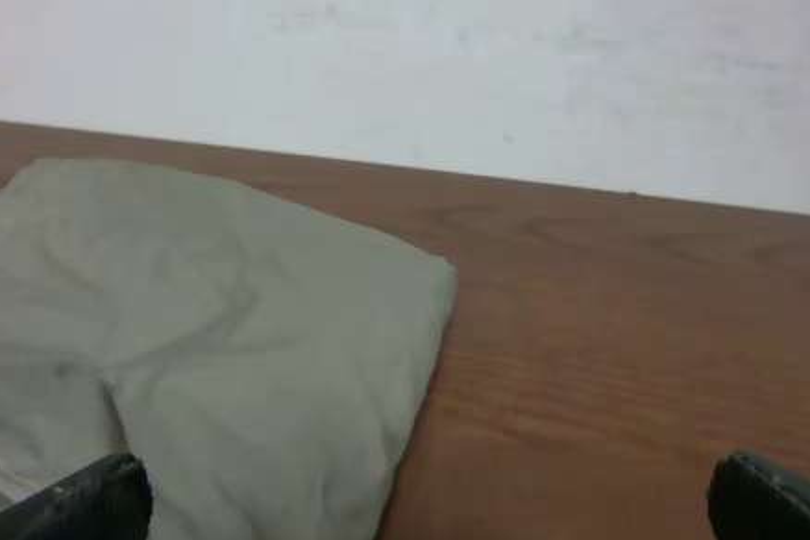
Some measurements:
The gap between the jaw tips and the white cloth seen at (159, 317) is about 240 mm.
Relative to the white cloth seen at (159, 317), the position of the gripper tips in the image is lower.
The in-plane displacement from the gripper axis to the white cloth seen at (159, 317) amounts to 134 mm to the left and 78 mm down.
